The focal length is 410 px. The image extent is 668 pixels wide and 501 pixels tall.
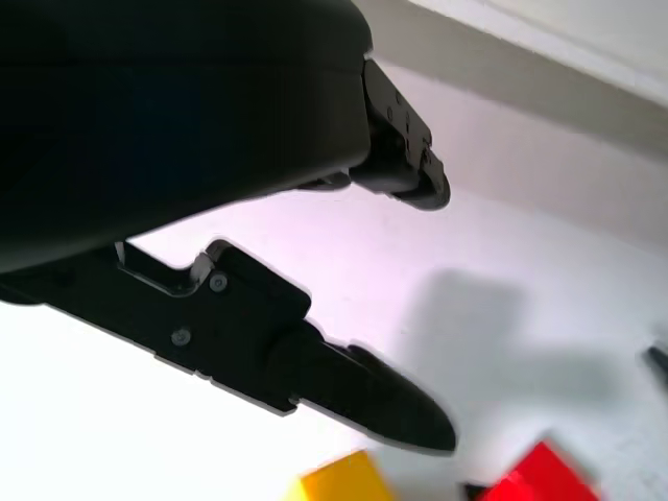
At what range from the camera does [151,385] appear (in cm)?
29.8

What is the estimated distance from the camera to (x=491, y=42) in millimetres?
475

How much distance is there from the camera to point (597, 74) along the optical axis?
0.486 meters

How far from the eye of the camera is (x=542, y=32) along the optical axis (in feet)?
1.571

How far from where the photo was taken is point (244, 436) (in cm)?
30.0

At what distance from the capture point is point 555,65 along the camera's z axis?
0.481m

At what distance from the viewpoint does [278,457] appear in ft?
0.986

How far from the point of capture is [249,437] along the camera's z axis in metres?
0.300
